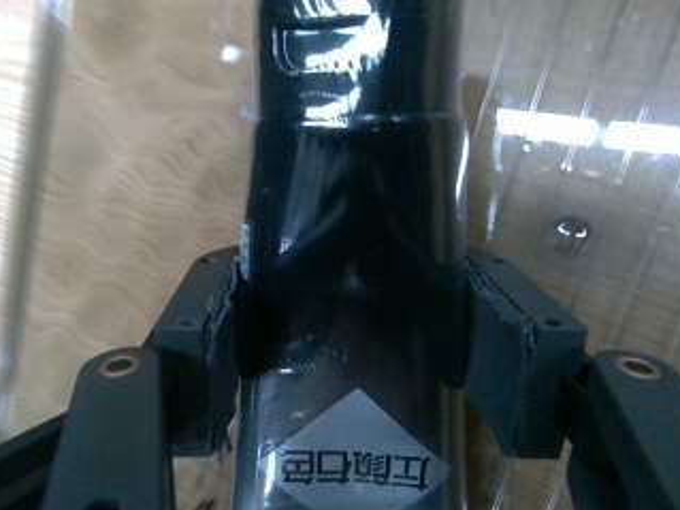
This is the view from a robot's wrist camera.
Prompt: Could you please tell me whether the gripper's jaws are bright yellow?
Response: No, they're dark.

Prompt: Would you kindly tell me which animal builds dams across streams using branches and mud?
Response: Beavers build dams across streams using branches and mud.

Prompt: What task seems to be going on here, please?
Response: The gripper seems to be grasping a shiny, dark packaged object, perhaps to pick it up or set it down.

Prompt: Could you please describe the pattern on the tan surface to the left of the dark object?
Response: Wavy, wood-grain-like lines

Prompt: Taking depth into account, what's the distance between the point at (5, 33) and the glossy black bottle at pixel (350, 214)? Report lengths in cm. Digits only.
Response: 20.2

